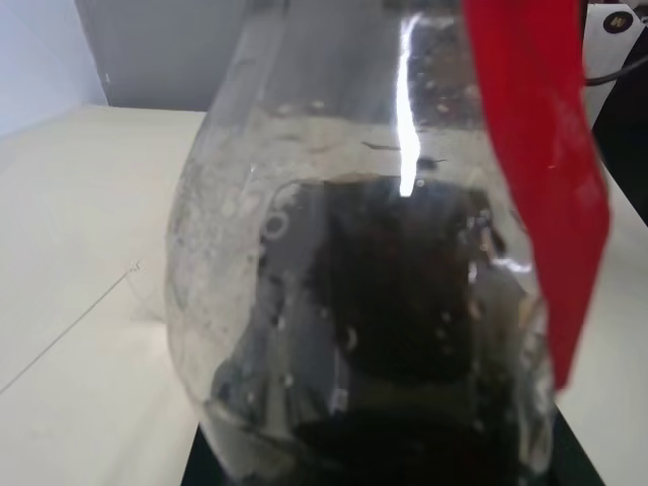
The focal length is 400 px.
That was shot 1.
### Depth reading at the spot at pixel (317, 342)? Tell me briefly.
It's about 109 mm away.

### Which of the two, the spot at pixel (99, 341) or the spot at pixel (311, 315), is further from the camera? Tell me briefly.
The spot at pixel (99, 341), I'd say.

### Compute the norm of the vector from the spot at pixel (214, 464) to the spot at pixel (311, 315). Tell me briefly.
Just about 51 mm.

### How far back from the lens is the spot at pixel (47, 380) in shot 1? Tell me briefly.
Its depth is about 254 mm.

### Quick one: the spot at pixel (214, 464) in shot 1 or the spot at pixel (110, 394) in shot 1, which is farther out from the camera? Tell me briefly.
The farther one is the spot at pixel (110, 394) in shot 1.

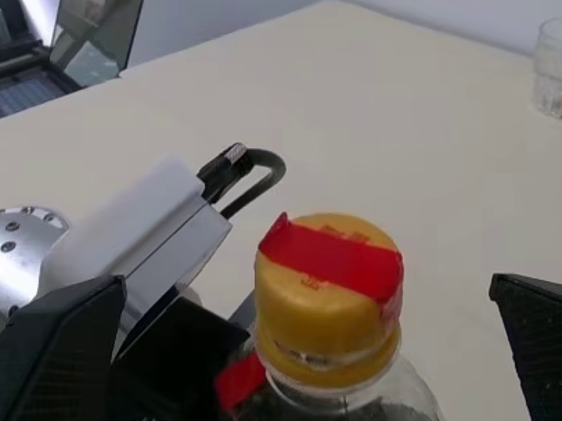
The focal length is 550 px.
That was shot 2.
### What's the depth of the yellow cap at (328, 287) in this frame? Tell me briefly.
About 100 mm.

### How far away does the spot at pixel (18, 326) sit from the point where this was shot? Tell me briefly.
Approximately 73 mm.

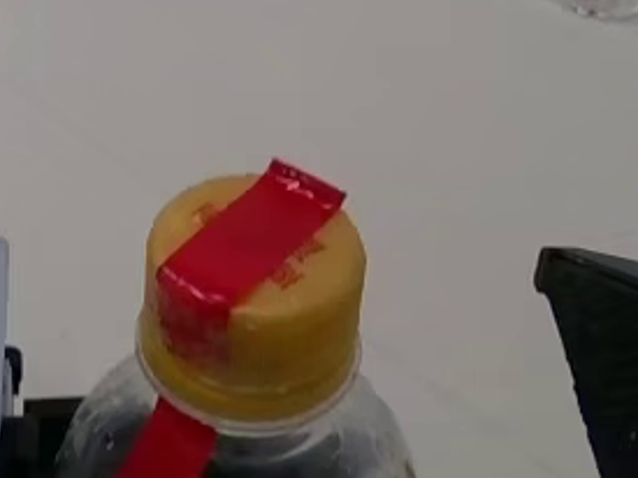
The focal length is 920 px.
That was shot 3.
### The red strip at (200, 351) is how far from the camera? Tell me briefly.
The red strip at (200, 351) sits about 105 mm away.

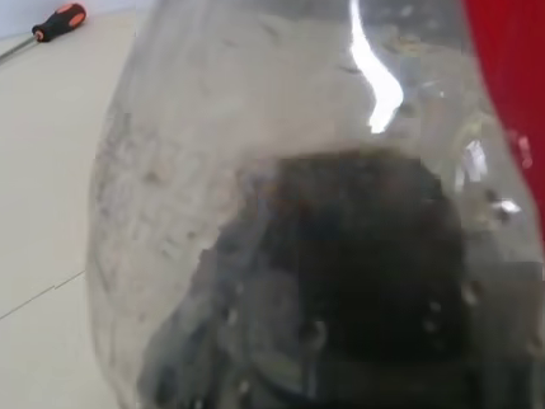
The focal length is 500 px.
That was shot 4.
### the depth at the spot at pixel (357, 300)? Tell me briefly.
Around 84 mm.

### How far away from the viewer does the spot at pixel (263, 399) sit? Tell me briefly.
Roughly 64 mm from the viewpoint.

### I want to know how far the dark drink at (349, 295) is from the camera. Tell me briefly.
It's roughly 87 mm from the lens.

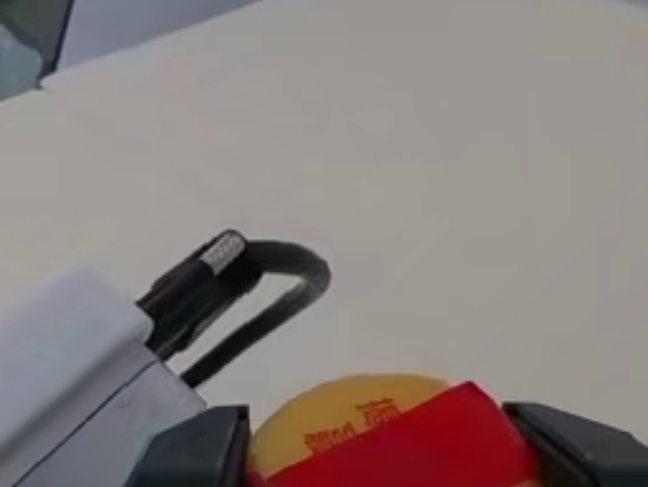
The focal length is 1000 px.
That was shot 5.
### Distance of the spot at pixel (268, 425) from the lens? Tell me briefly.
Estimated at 92 mm.

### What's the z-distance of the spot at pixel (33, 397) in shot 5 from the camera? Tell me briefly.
Roughly 129 mm from the viewpoint.

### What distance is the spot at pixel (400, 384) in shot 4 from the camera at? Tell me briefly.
It's 65 mm away.

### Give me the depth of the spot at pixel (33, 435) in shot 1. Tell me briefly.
I'd say 224 mm.

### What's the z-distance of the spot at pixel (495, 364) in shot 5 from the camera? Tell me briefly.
Depth: 450 mm.

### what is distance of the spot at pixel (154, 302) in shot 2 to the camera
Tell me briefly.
Roughly 145 mm.

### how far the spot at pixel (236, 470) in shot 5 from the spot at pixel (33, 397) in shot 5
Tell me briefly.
approx 57 mm

